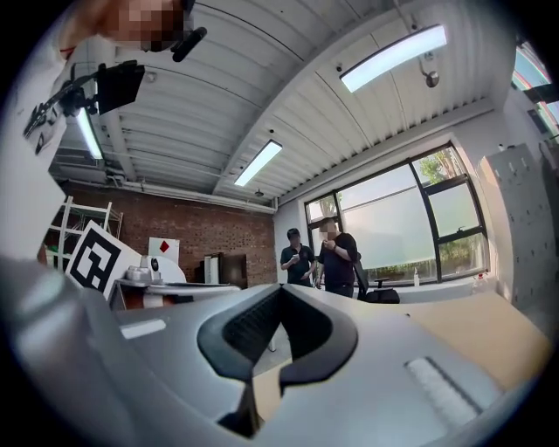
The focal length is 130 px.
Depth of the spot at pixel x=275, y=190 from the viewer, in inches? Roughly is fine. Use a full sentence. Measured from the camera, the spot at pixel x=275, y=190 is 134 in away.
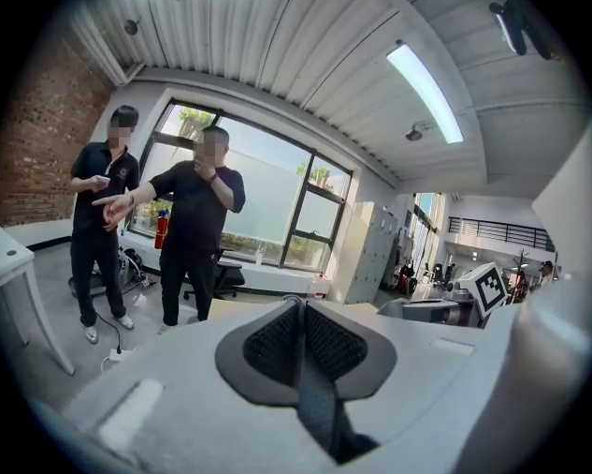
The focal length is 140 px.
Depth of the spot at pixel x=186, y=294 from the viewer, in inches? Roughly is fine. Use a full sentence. Measured from the camera, the spot at pixel x=186, y=294 is 52 in away.
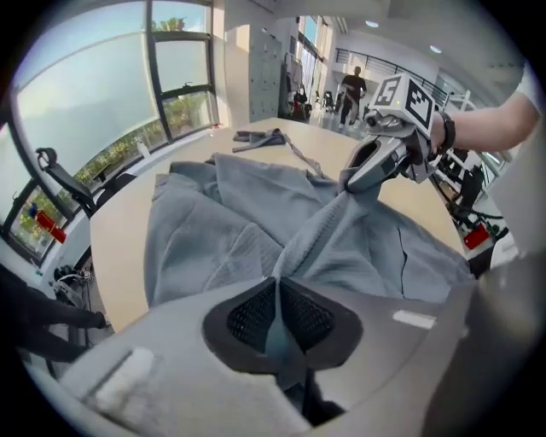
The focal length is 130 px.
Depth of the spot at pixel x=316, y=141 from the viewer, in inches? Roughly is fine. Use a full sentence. Measured from the camera, the spot at pixel x=316, y=141 is 19 in away.
